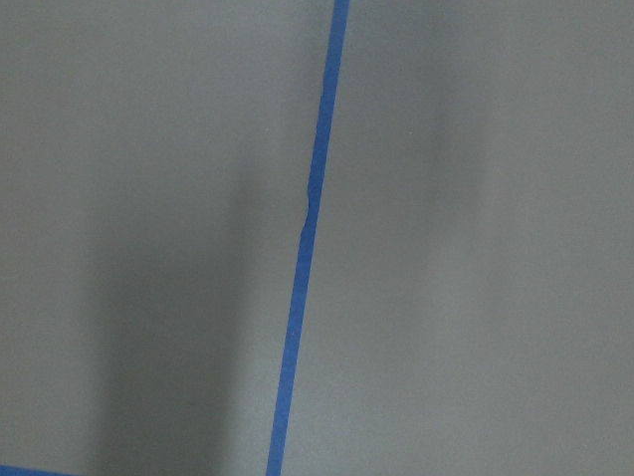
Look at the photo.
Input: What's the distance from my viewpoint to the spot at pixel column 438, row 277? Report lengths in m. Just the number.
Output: 0.32
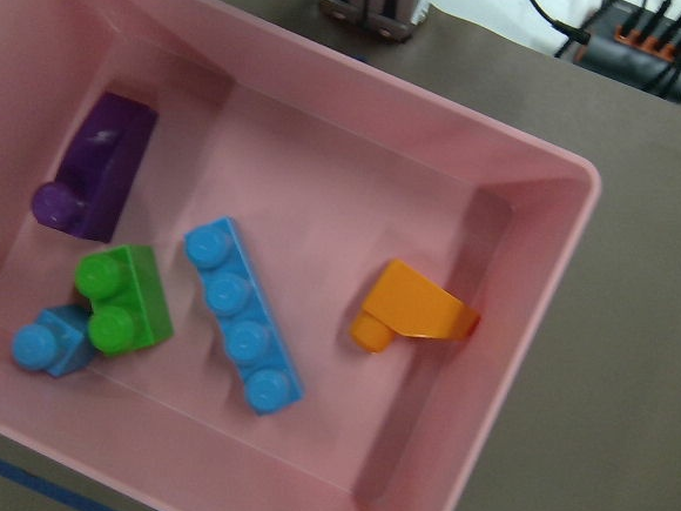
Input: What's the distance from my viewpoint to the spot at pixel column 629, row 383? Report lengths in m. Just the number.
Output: 0.36
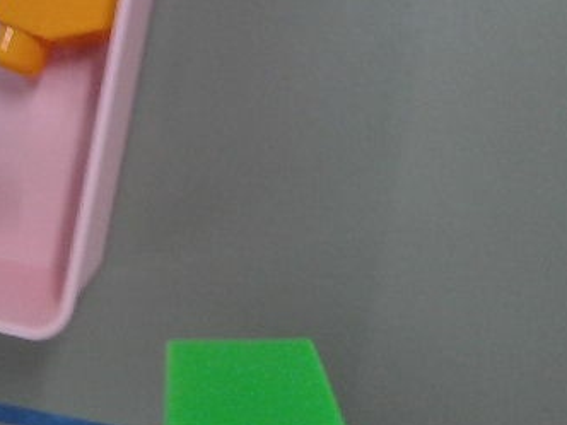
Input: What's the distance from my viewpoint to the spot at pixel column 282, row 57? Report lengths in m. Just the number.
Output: 0.40
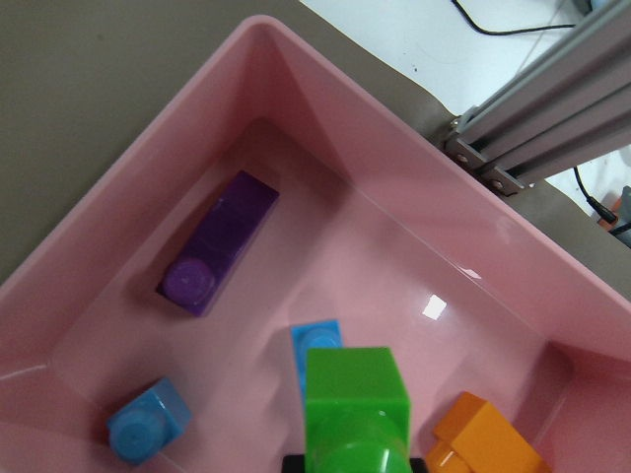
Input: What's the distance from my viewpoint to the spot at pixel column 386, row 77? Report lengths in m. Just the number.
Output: 0.35
